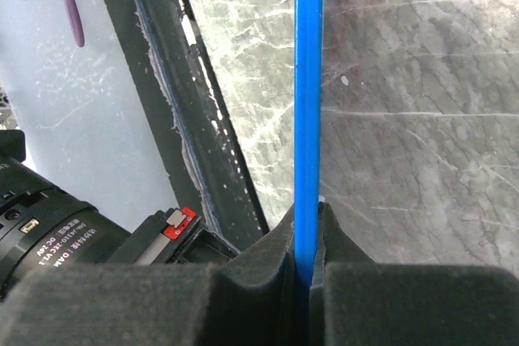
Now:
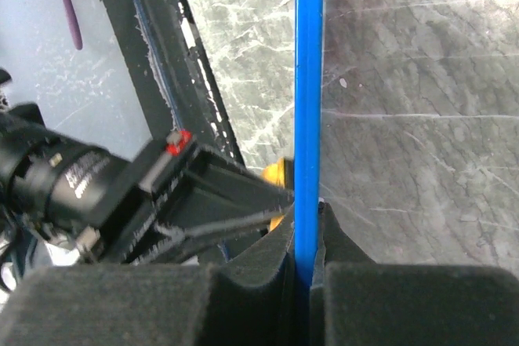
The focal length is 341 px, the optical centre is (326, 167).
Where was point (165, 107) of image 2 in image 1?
[166, 105]
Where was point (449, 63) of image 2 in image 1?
[452, 61]
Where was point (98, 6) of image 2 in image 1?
[98, 3]
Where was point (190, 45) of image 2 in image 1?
[191, 42]
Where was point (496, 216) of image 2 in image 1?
[499, 216]
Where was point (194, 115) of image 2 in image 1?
[194, 113]
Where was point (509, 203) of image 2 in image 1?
[511, 202]
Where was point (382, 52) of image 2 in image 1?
[384, 49]
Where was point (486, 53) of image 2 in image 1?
[489, 51]
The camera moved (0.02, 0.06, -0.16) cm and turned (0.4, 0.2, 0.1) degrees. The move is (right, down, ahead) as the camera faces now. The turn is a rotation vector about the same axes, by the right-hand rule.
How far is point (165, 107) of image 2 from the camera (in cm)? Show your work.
Match in image 1: (166, 105)
Lens distortion: small
With the camera's turn undone = (166, 105) rotated by (-0.4, -0.2, -0.1) degrees = (165, 108)
Parallax in y = 108 - 107 = 1 px, too small to triangulate
Depth ≈ 38.6 cm
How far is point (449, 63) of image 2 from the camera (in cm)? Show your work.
Match in image 1: (452, 61)
Lens distortion: small
With the camera's turn undone = (452, 61) rotated by (-0.4, -0.2, -0.1) degrees = (450, 64)
Parallax in x = 450 - 449 = 1 px, too small to triangulate
Depth ≈ 23.3 cm
